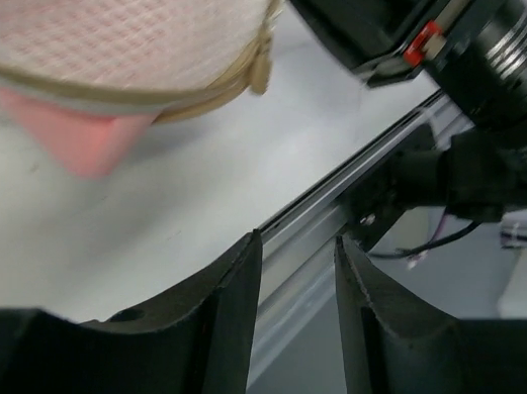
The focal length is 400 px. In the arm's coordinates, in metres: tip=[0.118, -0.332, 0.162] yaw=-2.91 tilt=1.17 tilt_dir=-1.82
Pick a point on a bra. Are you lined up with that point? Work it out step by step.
Bra: at (77, 136)
Going straight down, the gripper lands at: (131, 231)
Offset right in the image ≈ -0.065 m
Offset up in the image ≈ 0.036 m
Image right, in the arm's axes = (cos(yaw), sin(yaw)) = (cos(-2.91), sin(-2.91)) = (-0.973, -0.230)
Image up, in the arm's axes = (-sin(yaw), cos(yaw)) = (0.230, -0.973)
Move = offset right * image right + offset up * image up = -0.065 * (-0.973, -0.230) + 0.036 * (0.230, -0.973) = (0.072, -0.020) m
Goal = tip + move = (0.118, -0.332) + (0.072, -0.020) = (0.190, -0.352) m
Distance to move = sqrt(0.072^2 + (-0.020)^2) = 0.075 m
Lined up (within 0.02 m)? 0.075 >= 0.02, so no
